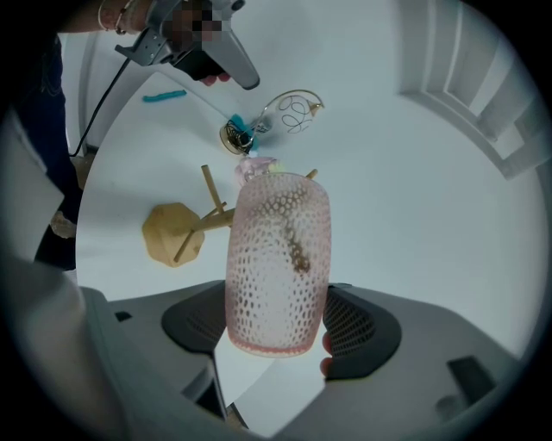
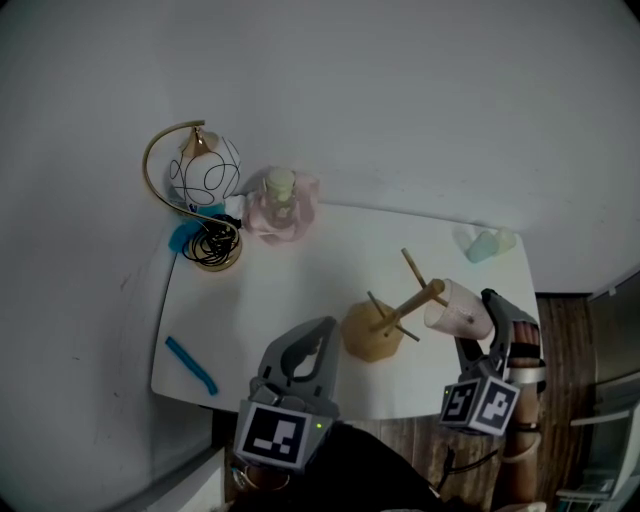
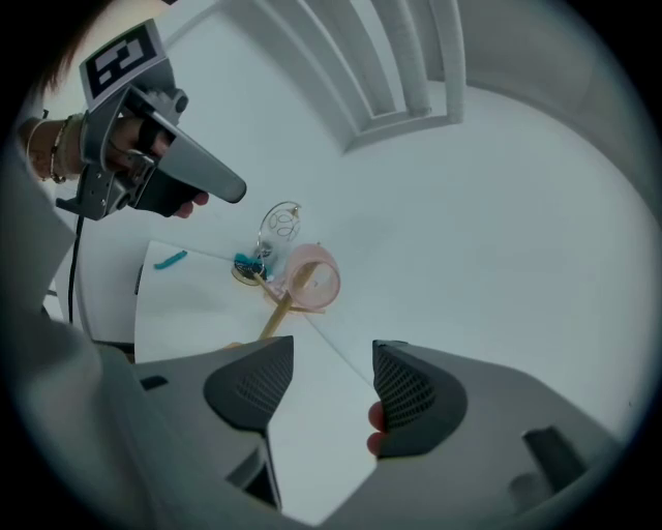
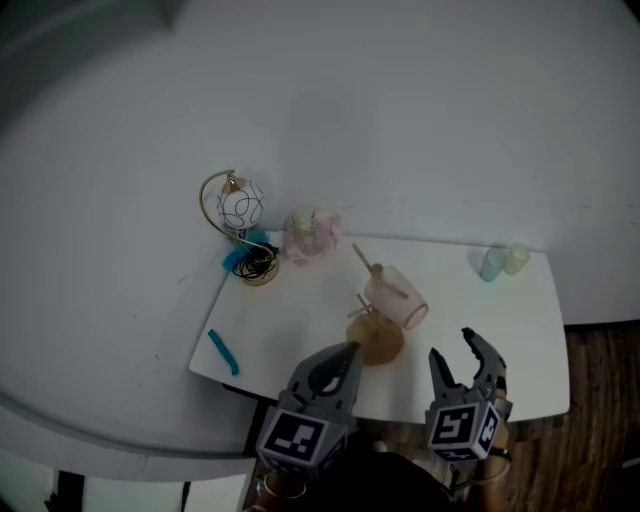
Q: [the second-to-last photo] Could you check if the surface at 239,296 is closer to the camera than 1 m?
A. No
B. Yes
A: B. Yes
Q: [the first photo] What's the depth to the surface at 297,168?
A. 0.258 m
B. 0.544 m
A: B. 0.544 m
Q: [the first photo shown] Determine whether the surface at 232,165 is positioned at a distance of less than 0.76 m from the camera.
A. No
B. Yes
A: B. Yes
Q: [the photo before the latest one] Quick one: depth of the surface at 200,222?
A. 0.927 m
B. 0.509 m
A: B. 0.509 m
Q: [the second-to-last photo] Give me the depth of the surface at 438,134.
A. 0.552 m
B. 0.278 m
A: A. 0.552 m
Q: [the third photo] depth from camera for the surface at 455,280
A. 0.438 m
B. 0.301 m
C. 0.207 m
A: A. 0.438 m
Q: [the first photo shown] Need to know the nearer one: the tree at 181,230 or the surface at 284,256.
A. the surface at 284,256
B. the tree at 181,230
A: A. the surface at 284,256
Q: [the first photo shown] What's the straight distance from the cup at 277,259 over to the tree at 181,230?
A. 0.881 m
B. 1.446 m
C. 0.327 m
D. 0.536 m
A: C. 0.327 m
